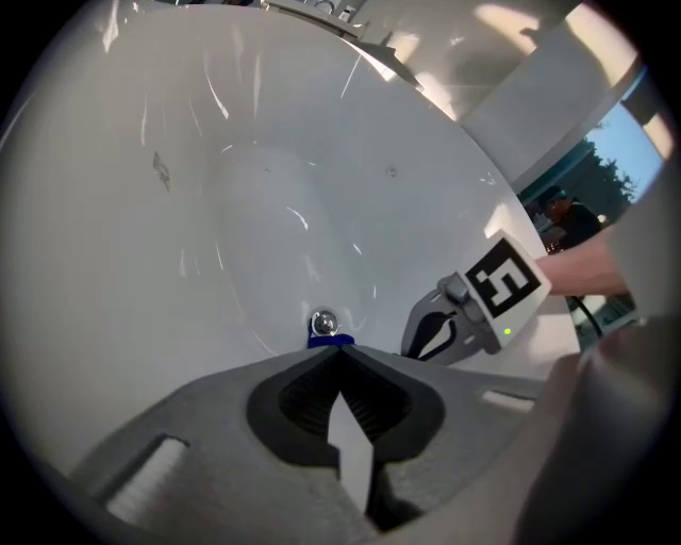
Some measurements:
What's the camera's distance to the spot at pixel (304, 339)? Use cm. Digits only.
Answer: 35.0
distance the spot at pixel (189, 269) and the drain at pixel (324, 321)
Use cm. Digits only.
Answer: 35.6
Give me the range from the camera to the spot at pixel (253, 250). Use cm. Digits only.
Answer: 37.8
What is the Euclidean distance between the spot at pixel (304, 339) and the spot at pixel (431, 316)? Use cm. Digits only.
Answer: 27.4
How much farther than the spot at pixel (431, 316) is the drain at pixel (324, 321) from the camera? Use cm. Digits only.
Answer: 18.3
